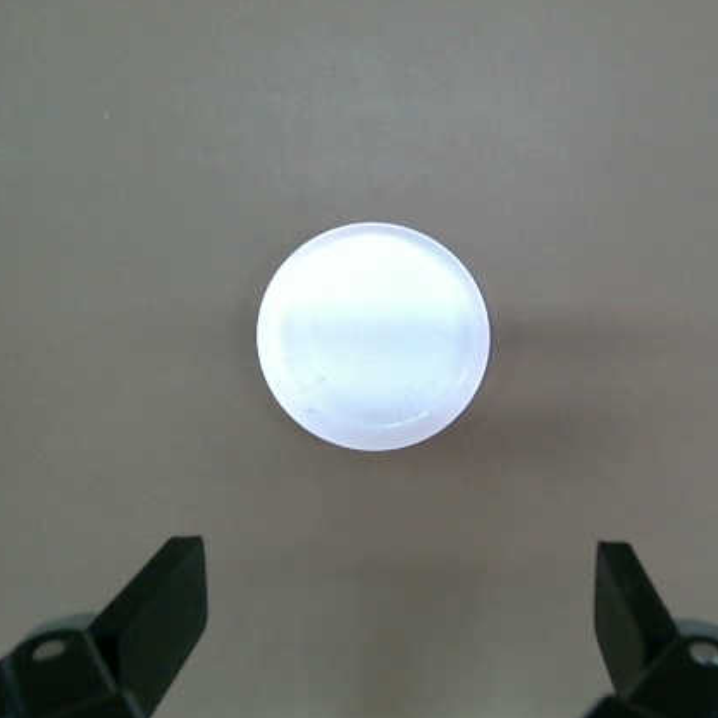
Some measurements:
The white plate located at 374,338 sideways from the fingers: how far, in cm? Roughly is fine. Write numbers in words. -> Left: five centimetres
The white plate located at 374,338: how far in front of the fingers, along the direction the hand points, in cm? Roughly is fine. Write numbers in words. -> Thirty-nine centimetres
